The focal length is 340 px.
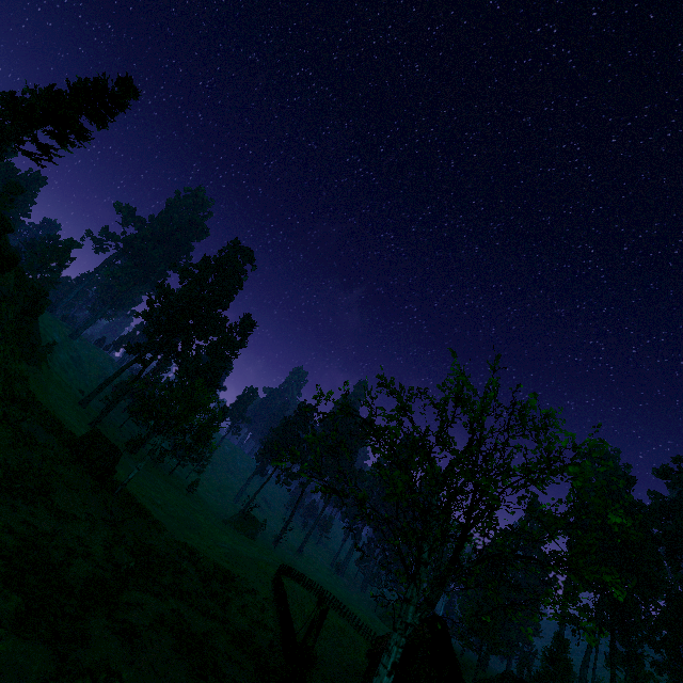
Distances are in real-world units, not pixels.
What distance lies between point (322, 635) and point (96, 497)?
31100mm

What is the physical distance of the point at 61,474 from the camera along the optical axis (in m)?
20.7

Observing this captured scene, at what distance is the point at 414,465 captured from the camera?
44.3 feet

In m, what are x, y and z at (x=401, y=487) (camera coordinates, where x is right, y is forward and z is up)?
(1.80, 10.22, -4.36)

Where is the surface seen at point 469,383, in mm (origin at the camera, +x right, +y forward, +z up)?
(5710, 15289, -1887)

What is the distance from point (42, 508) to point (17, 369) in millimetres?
17038

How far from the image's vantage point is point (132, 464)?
49.8 m

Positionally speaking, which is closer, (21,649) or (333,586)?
(21,649)

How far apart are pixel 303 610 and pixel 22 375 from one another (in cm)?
3622

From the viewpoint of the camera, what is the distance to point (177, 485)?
211 feet

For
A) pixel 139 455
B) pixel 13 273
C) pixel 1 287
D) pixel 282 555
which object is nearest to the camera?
pixel 1 287

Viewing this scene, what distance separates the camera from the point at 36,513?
16.5 meters

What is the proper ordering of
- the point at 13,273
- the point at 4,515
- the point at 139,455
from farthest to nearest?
1. the point at 139,455
2. the point at 13,273
3. the point at 4,515

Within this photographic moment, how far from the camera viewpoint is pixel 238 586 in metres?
28.5

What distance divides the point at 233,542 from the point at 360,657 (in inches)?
831

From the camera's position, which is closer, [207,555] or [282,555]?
[207,555]

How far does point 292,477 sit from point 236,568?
4342 cm

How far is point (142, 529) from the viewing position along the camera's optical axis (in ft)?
80.2

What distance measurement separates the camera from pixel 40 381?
31453 millimetres

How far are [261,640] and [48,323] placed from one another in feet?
282

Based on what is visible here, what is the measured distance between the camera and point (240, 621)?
21.4 meters

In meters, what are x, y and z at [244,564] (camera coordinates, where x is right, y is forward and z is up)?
(-10.47, 37.03, -24.13)

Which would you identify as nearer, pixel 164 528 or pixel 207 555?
pixel 164 528
